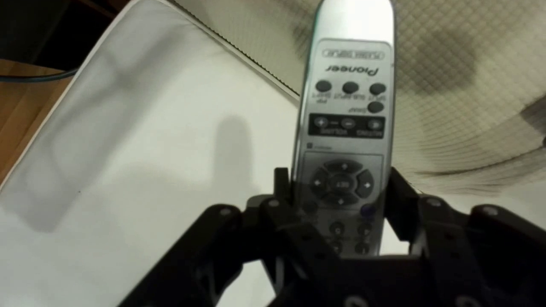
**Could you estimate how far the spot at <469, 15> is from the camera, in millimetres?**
223

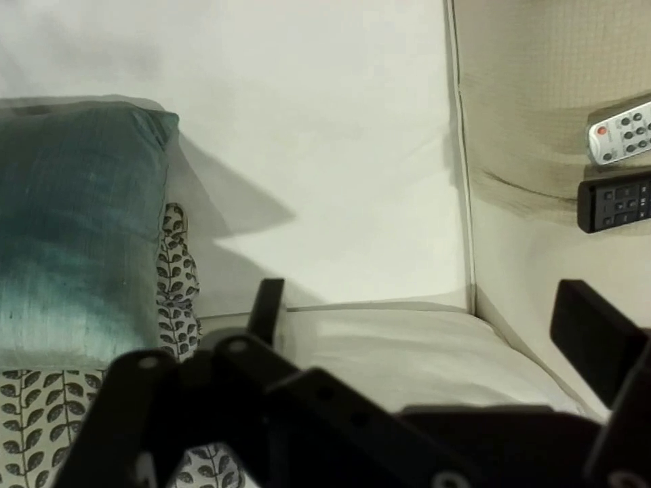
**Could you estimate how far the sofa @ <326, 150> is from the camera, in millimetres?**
699

